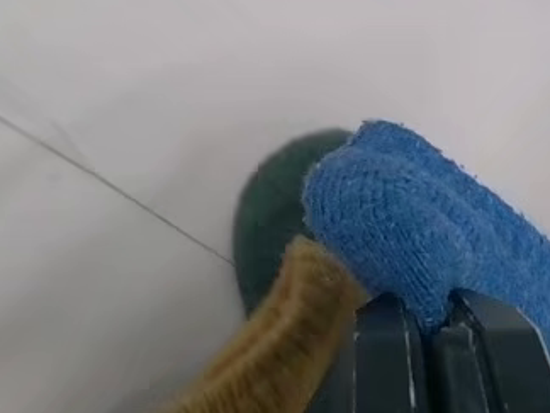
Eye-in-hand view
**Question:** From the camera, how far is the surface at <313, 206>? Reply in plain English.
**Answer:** The surface at <313, 206> is at a depth of 3.9 inches.

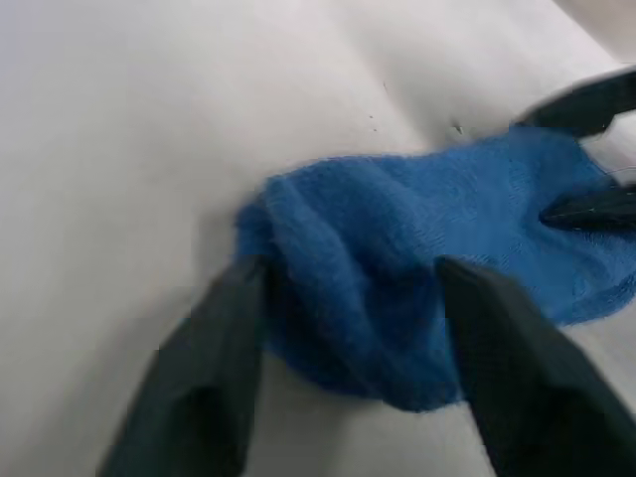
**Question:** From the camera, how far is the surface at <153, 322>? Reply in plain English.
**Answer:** The surface at <153, 322> is at a depth of 3.7 inches.

